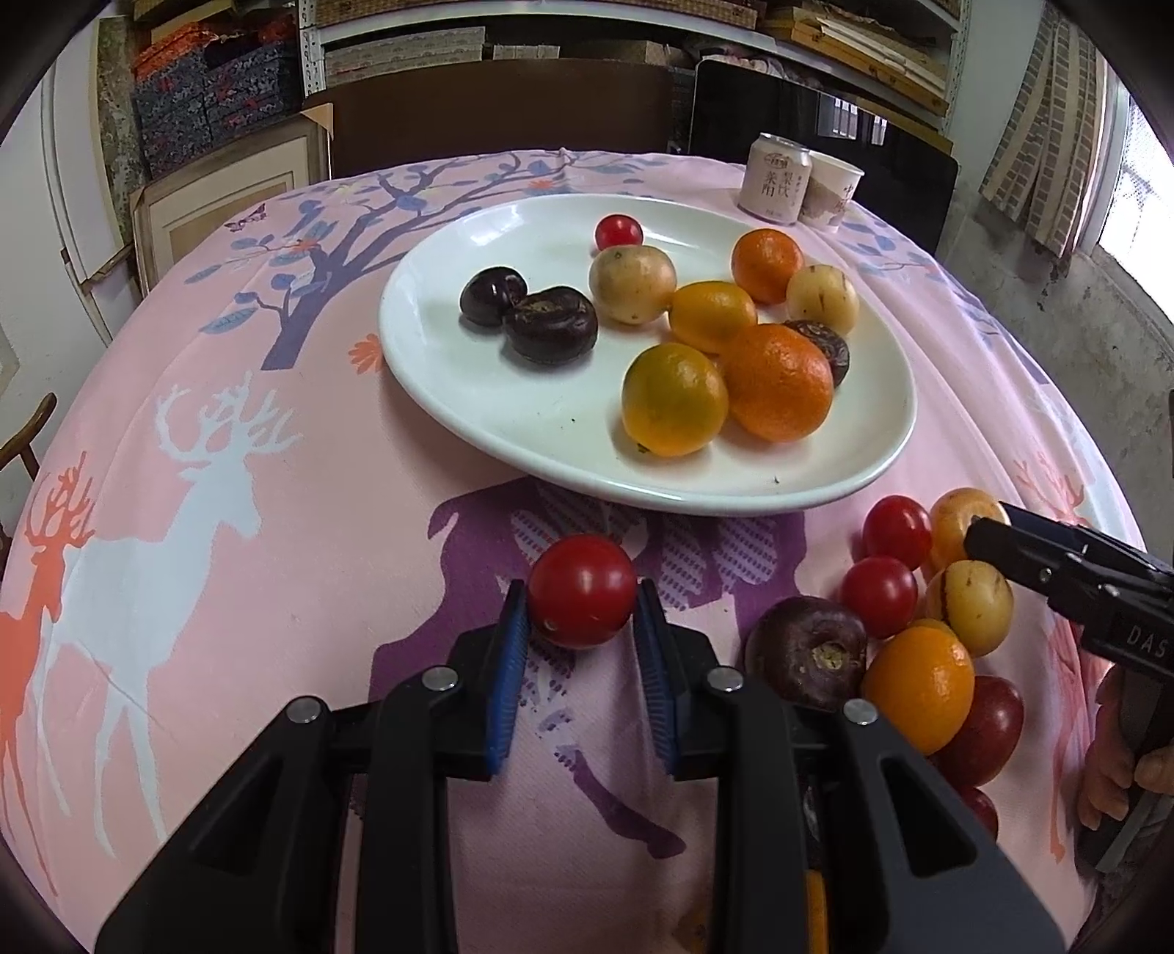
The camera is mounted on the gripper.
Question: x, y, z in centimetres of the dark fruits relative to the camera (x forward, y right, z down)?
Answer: (17.3, -2.0, -6.7)

